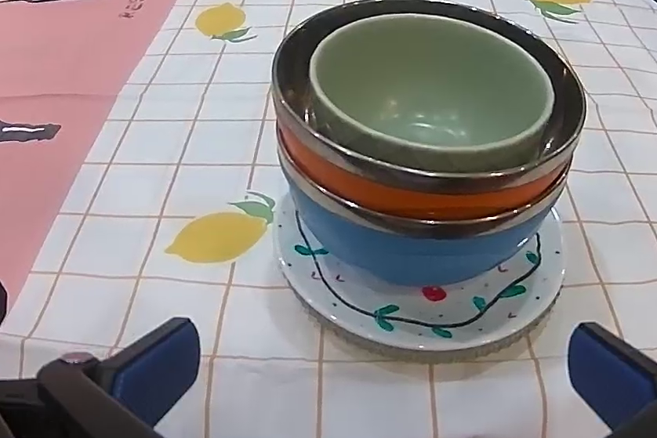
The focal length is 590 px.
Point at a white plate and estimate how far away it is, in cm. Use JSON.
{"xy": [484, 314], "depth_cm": 25.8}
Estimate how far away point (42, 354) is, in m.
0.241
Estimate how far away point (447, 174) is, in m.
0.192
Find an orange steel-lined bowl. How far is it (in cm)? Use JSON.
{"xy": [379, 197], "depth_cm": 19.8}
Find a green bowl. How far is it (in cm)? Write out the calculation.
Position in the image: (405, 88)
Endpoints: (309, 72), (551, 112)
Apparent size = sqrt((551 - 309)^2 + (112 - 72)^2) = 245 px
True size ≈ 9.2 cm
Depth = focal length * true size / apparent size = 590 * 9.2 / 245 = 22.2 cm
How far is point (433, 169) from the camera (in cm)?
19.5
